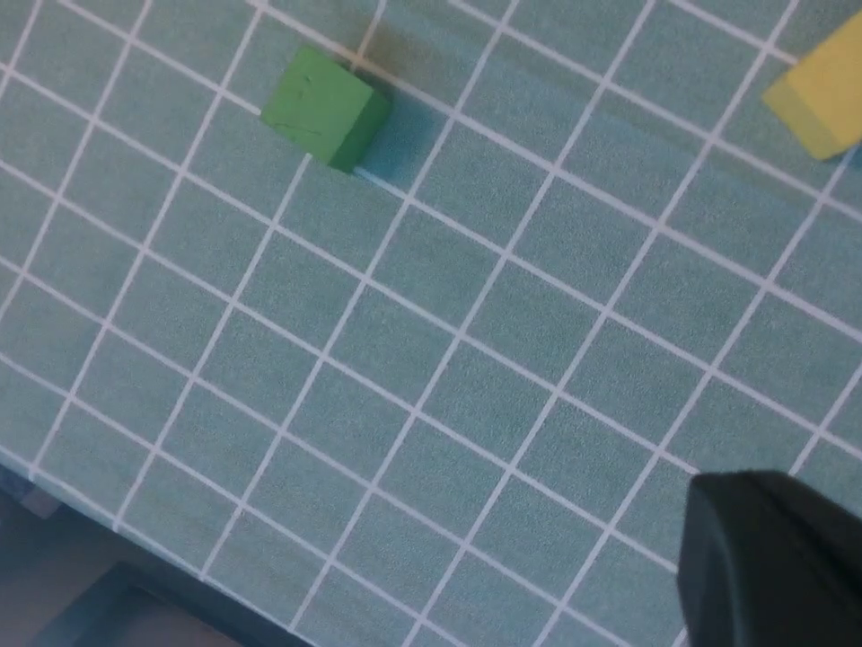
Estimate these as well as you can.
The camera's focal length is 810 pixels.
Prompt: To get to the yellow cube at pixel 853,82, must the green cube at pixel 326,110 move right or left in the picture? Return JSON.
Response: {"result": "right"}

Prompt: Looking at this image, is the green cube at pixel 326,110 narrow enough for a gripper whose fingers open to 2 cm? Return JSON.
Response: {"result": false}

